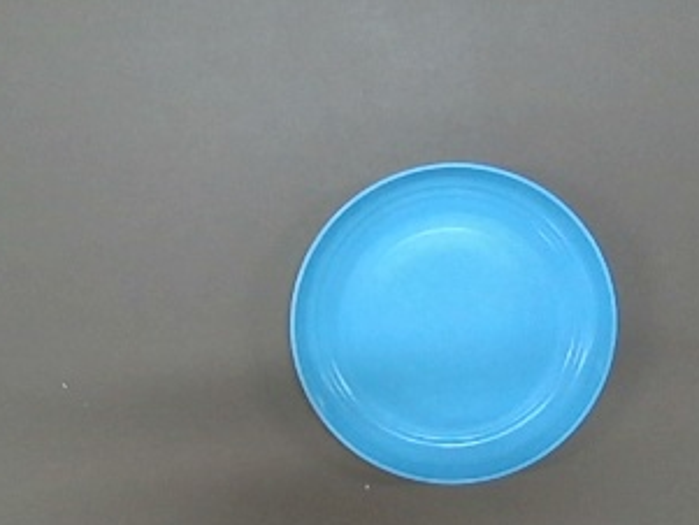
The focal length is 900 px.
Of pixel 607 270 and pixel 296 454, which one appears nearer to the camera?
pixel 607 270

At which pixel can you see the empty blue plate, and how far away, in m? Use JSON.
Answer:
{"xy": [454, 321], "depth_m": 0.563}

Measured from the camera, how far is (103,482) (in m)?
0.58

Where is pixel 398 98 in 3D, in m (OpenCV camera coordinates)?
(0.030, -0.100, 0.556)

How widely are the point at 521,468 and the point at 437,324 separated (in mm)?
103

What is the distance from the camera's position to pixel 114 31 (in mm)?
553

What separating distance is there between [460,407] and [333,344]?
0.297 ft

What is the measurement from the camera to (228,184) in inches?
22.07

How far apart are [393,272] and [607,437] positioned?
17.5cm

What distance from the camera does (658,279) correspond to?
0.56 metres

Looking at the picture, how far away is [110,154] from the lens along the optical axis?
559 mm

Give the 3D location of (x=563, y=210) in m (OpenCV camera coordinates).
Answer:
(0.127, -0.031, 0.535)

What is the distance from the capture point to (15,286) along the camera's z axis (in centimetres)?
56.7

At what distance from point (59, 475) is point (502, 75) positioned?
14.89 inches

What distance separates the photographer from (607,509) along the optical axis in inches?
22.73

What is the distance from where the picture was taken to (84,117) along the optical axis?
0.56 metres
